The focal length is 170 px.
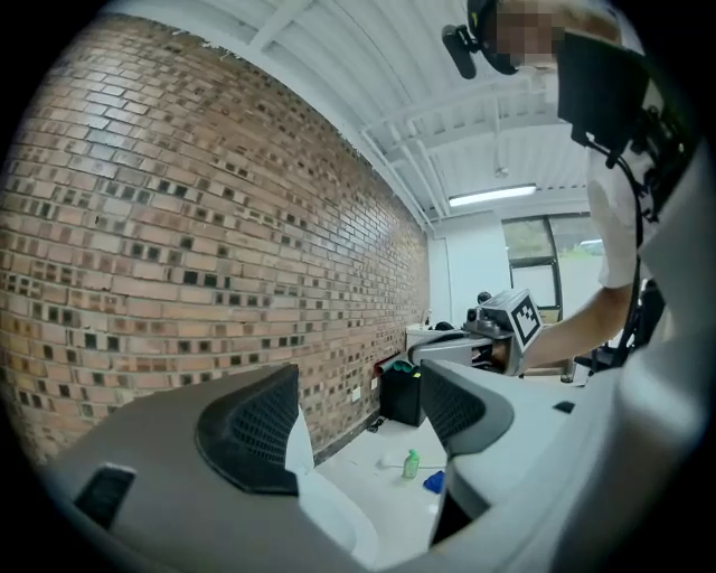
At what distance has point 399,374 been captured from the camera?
4.370 ft

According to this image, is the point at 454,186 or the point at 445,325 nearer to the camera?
the point at 445,325

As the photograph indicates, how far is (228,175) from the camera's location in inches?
21.38

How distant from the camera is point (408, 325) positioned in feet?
6.703

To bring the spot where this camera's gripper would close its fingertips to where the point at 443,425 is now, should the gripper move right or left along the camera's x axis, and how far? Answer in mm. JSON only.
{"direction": "right", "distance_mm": 29}

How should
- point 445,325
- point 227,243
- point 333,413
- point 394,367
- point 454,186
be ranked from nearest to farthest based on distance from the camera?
1. point 227,243
2. point 333,413
3. point 394,367
4. point 445,325
5. point 454,186

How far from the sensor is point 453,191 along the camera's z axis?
7.900 ft

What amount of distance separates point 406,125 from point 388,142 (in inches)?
17.54

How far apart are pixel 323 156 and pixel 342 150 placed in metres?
0.284

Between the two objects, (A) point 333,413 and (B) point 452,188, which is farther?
(B) point 452,188

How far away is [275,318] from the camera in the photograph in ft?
2.353

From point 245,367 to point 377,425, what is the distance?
1.252 meters

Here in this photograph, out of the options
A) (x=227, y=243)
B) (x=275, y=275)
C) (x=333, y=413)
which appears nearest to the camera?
(x=227, y=243)

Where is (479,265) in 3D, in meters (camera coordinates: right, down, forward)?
(2.031, -0.256, 2.537)

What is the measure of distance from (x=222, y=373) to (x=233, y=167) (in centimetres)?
86.2

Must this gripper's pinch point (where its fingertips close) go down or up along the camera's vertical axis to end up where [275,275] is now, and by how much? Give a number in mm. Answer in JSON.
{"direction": "up", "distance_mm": 76}

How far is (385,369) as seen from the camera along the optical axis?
4.360 ft

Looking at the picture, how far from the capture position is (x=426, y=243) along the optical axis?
3.094m

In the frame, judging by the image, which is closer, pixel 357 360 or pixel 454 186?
pixel 357 360

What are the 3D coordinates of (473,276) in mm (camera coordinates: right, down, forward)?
(1936, -64, 2576)

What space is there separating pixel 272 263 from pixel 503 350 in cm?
82.7

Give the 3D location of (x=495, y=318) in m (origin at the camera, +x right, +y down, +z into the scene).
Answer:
(0.191, 0.054, 0.200)

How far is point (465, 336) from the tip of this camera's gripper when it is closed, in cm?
18.5

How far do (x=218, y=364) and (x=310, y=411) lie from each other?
58.5 centimetres

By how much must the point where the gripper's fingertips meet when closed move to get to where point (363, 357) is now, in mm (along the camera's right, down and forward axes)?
(11, 541, 1124)

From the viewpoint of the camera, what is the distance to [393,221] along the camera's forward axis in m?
1.863

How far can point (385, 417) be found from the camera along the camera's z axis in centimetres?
131.0
